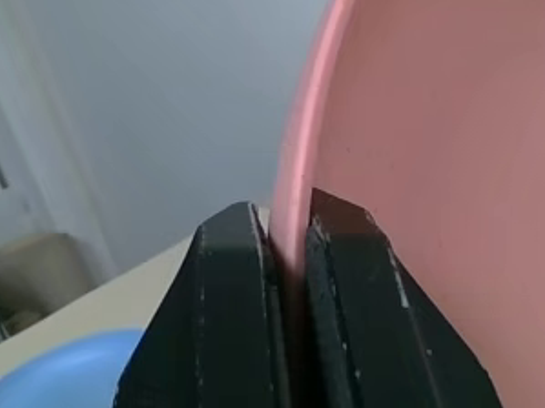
Is distance camera to the point at column 500, row 90 smaller than 20 cm?
a) No
b) Yes
Answer:
b
From the camera, how far is the point at column 179, row 295?
a) 7.4 cm
b) 15.4 cm
Answer:
a
Now determine: the point at column 241, row 230 or the point at column 460, row 42, which is farther from the camera?
a) the point at column 241, row 230
b) the point at column 460, row 42
Answer:
b
Give me the range from the camera to the point at column 270, row 226.
a) 14.6 cm
b) 8.5 cm
Answer:
b
The point at column 418, row 199 is how far from the camera?
a) 7.9 cm
b) 12.2 cm
Answer:
b
Tell me the distance from the viewpoint to the point at column 312, row 290.
a) 12.4 cm
b) 7.6 cm
Answer:
b
